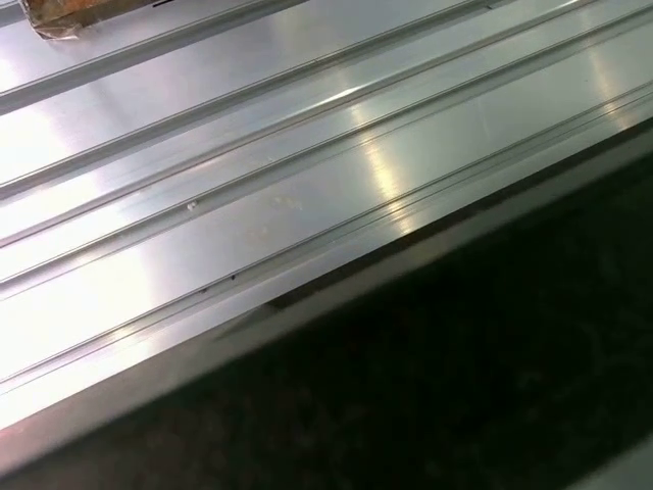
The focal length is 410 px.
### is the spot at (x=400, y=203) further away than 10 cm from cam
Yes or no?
Yes.

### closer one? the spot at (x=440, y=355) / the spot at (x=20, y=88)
spot at (x=440, y=355)

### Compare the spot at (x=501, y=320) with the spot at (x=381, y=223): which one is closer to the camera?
spot at (x=501, y=320)

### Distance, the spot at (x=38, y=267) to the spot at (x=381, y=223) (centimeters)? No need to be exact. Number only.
16

